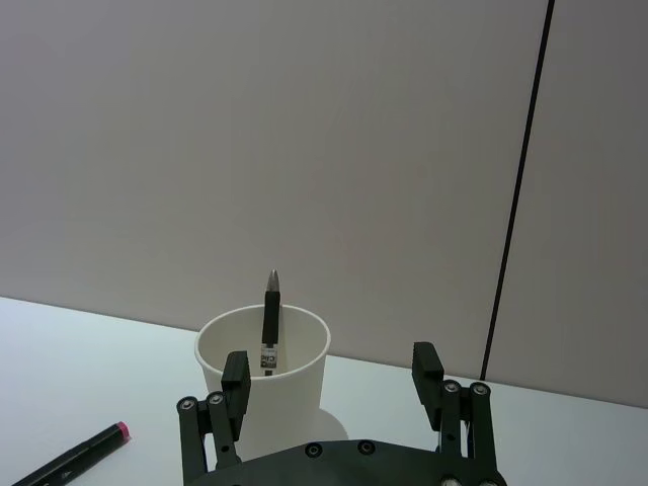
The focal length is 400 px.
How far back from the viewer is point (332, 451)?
107 mm

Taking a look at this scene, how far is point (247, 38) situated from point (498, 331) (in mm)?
351

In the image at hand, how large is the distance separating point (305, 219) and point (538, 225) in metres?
0.206

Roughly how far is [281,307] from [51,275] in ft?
1.267

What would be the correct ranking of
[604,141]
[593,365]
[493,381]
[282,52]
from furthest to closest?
[493,381], [593,365], [282,52], [604,141]

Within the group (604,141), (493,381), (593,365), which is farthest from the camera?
(493,381)

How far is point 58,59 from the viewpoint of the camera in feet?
1.314

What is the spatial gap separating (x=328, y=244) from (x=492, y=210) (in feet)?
0.499

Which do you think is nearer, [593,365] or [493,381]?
[593,365]

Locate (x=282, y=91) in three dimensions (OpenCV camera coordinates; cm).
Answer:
(-3.4, -13.4, 35.1)

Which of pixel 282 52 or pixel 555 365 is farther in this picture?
pixel 555 365

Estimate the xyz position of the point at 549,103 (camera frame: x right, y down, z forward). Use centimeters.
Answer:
(17.2, -10.6, 29.9)

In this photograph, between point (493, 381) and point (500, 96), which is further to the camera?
point (493, 381)

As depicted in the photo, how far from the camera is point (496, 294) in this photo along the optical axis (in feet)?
1.198

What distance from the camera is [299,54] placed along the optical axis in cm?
33.5

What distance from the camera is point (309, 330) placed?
0.961 ft

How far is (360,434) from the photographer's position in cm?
34.1

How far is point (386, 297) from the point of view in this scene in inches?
15.63

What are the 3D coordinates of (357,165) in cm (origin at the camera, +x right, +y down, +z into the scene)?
(3.3, -7.0, 35.6)

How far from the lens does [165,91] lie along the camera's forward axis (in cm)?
38.2

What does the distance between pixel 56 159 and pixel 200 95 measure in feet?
0.675

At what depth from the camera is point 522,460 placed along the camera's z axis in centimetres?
31.4

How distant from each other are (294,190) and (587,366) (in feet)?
1.045
